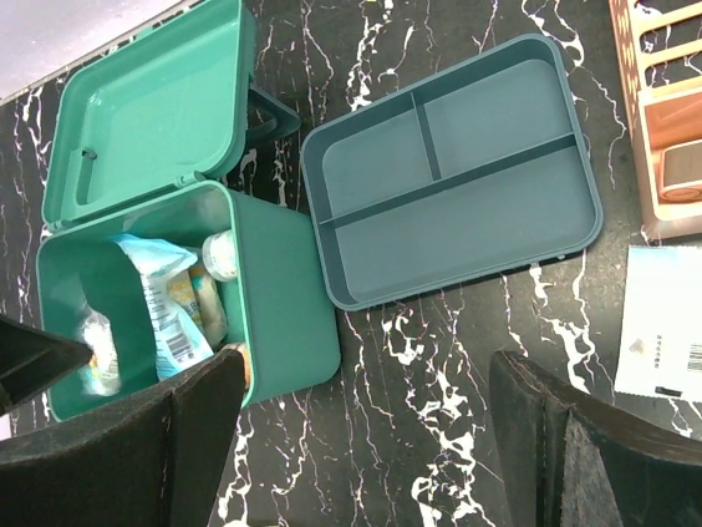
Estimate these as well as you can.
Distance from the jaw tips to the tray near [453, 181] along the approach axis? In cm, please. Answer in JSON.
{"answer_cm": 22.7}
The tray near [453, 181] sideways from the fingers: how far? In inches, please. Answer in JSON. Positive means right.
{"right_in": 2.3}
